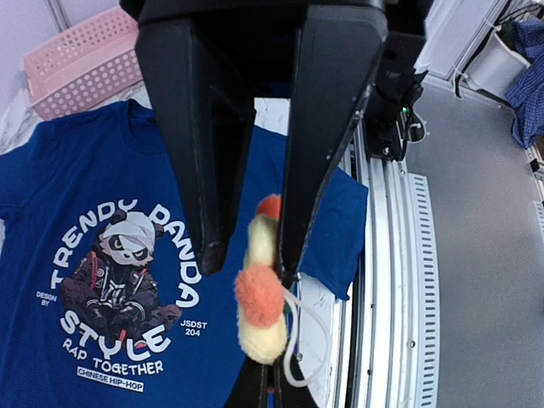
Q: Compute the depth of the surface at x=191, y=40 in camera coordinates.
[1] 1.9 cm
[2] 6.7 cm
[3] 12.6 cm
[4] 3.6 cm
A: [2]
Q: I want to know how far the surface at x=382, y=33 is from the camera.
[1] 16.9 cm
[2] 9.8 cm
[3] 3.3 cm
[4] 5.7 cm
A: [4]
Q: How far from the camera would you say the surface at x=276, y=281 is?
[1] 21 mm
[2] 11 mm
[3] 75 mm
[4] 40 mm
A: [3]
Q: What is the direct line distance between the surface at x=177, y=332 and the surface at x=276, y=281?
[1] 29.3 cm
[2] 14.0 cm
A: [1]
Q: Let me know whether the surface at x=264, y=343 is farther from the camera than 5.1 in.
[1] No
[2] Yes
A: [1]
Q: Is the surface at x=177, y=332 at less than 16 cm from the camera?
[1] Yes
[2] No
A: [2]
